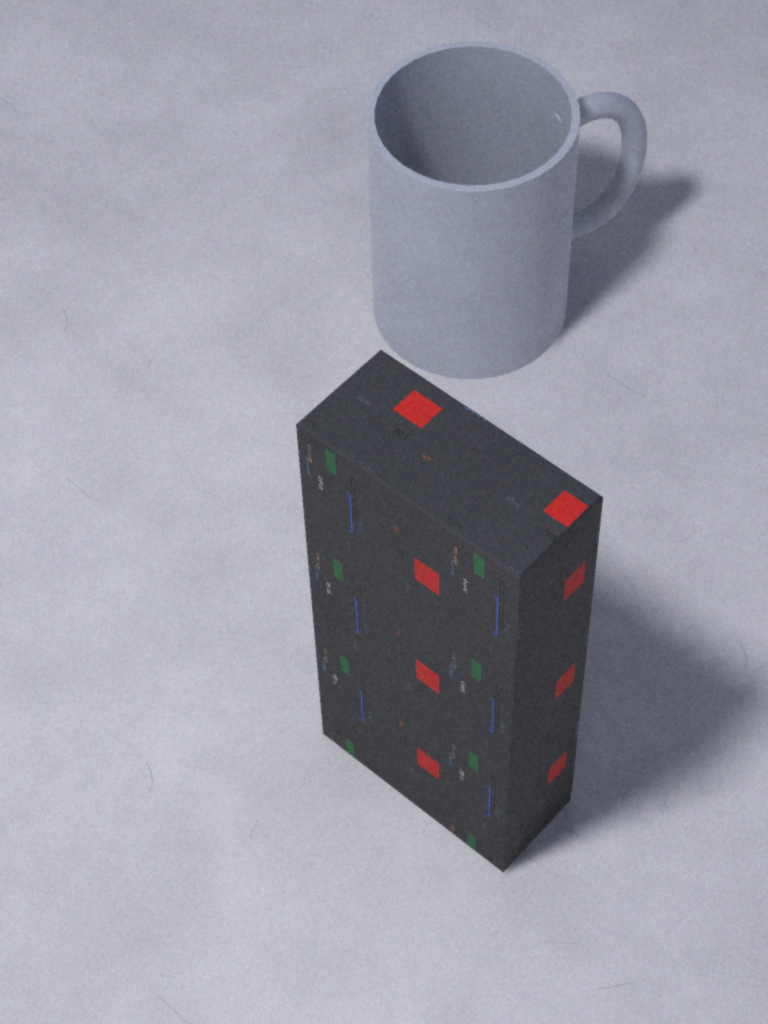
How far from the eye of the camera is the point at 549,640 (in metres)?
0.612

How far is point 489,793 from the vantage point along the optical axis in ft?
2.202

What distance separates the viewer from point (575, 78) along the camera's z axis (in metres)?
0.927

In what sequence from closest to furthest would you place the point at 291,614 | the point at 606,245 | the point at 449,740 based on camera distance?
the point at 449,740 < the point at 291,614 < the point at 606,245

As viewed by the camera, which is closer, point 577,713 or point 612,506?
point 577,713

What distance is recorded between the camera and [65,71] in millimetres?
937

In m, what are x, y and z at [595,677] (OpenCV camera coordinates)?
(0.074, 0.058, 0.750)

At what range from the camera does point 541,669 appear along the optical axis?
2.035 ft

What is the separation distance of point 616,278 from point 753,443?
9.7 cm

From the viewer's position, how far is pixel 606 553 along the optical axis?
0.781 m

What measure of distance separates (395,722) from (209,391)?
19.6cm

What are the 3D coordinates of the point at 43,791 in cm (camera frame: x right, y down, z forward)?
(-11.6, 9.5, 72.8)

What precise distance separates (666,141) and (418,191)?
190mm

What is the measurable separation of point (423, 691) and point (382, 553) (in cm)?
6.2

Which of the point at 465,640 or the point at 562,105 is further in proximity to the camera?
the point at 562,105

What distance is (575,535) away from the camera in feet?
1.902

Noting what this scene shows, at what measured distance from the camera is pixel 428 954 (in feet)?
2.266
